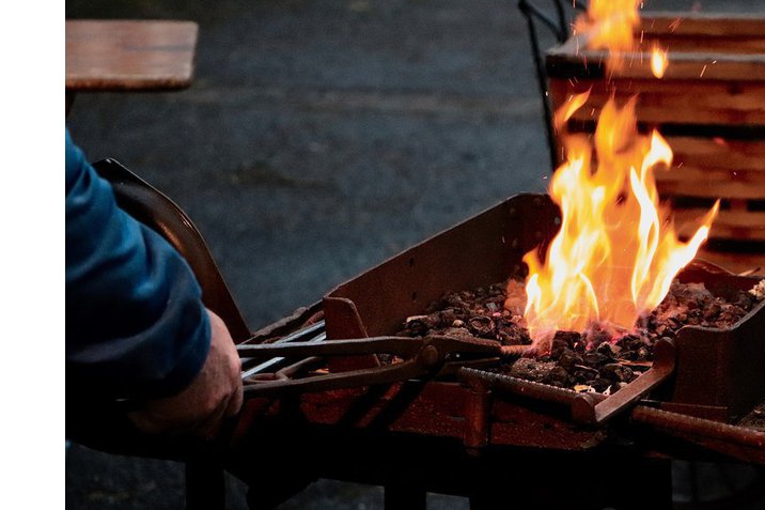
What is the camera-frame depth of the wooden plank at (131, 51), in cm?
420.7
